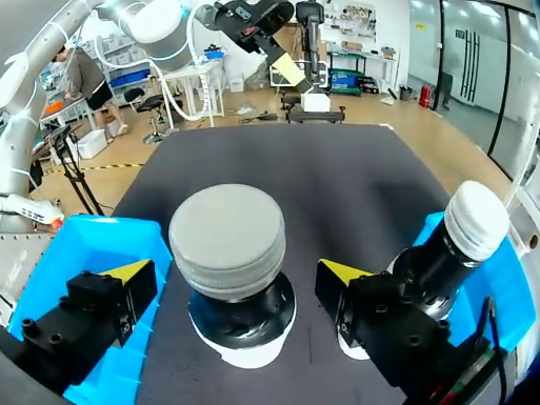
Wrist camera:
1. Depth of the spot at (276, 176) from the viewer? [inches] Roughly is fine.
~16 in
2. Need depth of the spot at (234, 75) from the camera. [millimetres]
~3534 mm
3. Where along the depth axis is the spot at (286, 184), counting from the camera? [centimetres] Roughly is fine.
~40 cm
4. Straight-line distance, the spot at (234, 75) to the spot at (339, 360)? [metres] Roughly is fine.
~4.22 m
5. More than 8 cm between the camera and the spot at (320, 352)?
yes
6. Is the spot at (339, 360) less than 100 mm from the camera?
no
